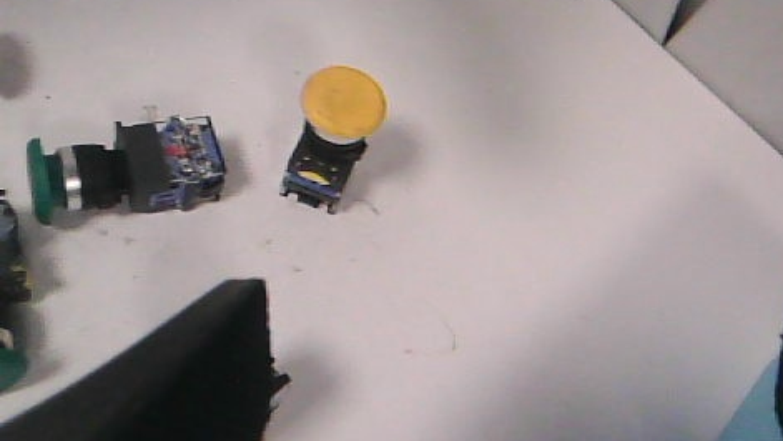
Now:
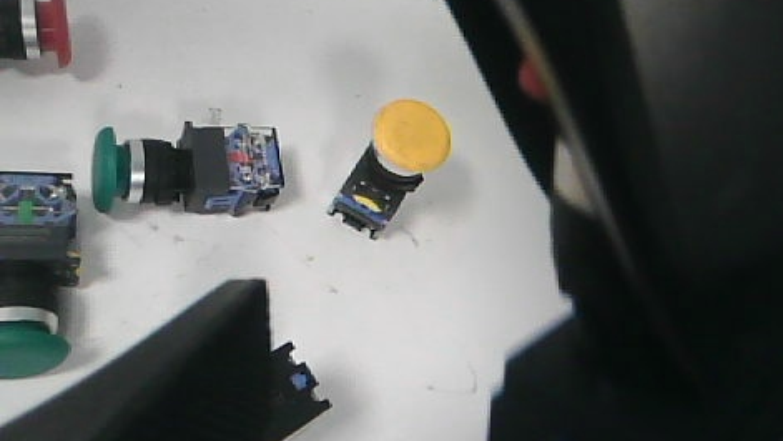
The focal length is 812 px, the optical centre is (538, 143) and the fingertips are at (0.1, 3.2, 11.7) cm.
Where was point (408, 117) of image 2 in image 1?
[336, 84]
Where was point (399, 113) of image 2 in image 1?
[327, 81]
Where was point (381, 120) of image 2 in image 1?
[309, 91]
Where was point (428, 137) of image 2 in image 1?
[360, 100]
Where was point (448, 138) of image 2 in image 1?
[381, 99]
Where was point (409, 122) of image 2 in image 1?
[339, 88]
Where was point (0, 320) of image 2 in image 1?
out of view
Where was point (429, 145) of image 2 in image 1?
[362, 109]
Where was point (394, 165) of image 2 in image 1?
[330, 134]
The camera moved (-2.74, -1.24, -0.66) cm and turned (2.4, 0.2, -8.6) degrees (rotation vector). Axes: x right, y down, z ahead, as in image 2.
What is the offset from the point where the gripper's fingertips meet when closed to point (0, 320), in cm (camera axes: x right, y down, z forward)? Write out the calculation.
Same point in image 1: out of view, so can't triangulate
Depth ≈ 29.8 cm
Right of the camera ≈ -19.5 cm
Down from the camera ≈ 6.4 cm
Offset = (right, down, depth) − fingertips = (-19.5, 6.4, 29.8) − (0.1, 3.2, 11.7) = (-19.6, 3.2, 18.1) cm
Would the fingertips close on that exact spot? no
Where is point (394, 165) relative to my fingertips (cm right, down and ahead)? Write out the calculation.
Same point in image 1: (330, 134)
Lens distortion: small
Without the rotation = (330, 134) rotated by (-2.4, -0.2, 8.6) degrees = (328, 137)
Parallax in x = 328 − 394 = -66 px
Pixels from centre = 328 − 538 = -210 px
Depth = (focal length × move right − pixels from centre × move ahead) / parallax = (812 × (-2.74) − (-210) × (-0.66)) / (-66) = (-2224.88 − 138.6) / (-66) = -2363.48 / (-66) = 35.8 cm
Right of the camera = (x − centre x) × depth / focal length = (394 − 538) × 35.8 / 812 = -6.3 cm
Down from the camera = (y − centre y) × depth / focal length = (165 − 143) × 35.8 / 812 = 1.0 cm
Offset = (right, down, depth) − fingertips = (-6.3, 1.0, 35.8) − (0.1, 3.2, 11.7) = (-6.4, -2.2, 24.1) cm
Would the fingertips close on that exact spot? no
